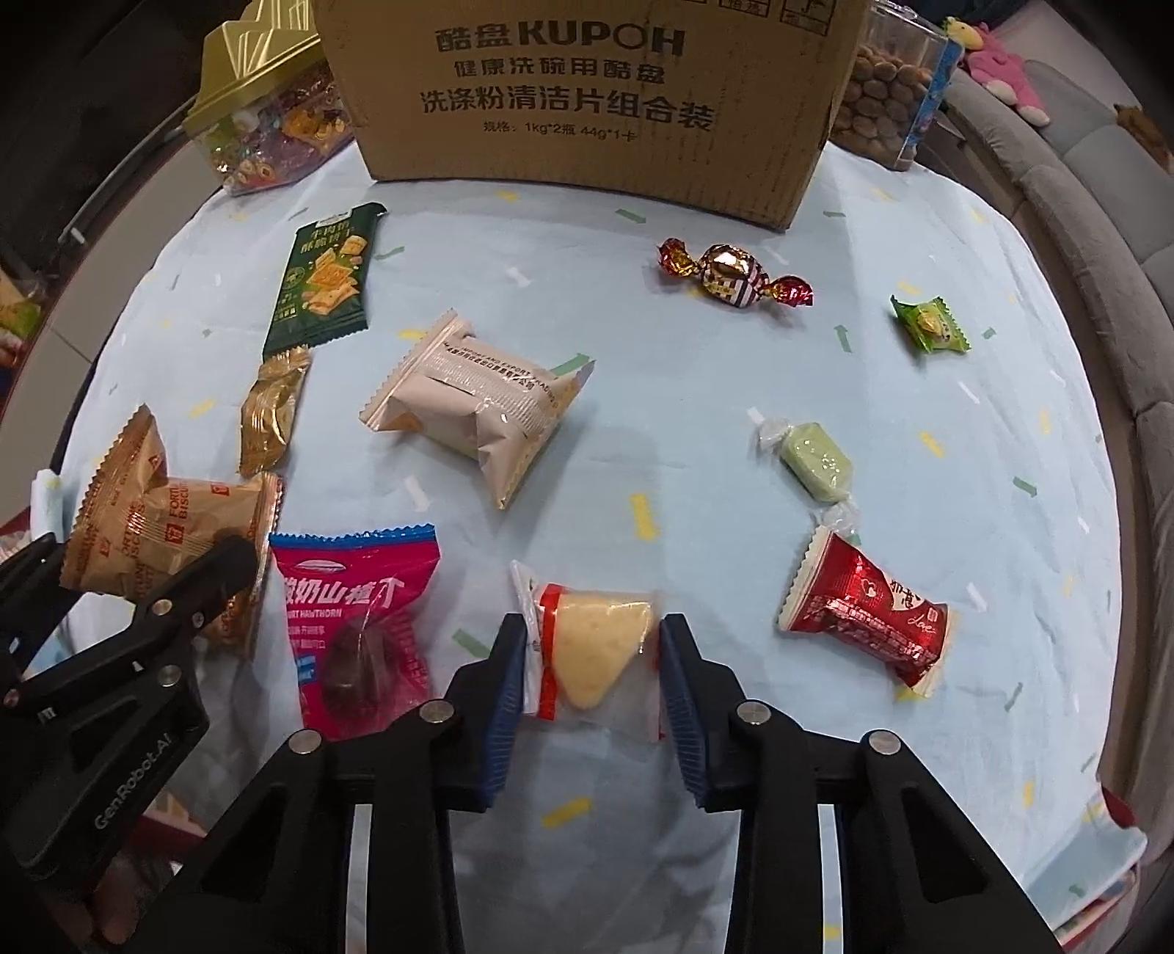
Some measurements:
The real-world width of the cheese wedge is close to 0.9 inches.
From the viewpoint of this photo, the pink packet is 4.1 inches away.
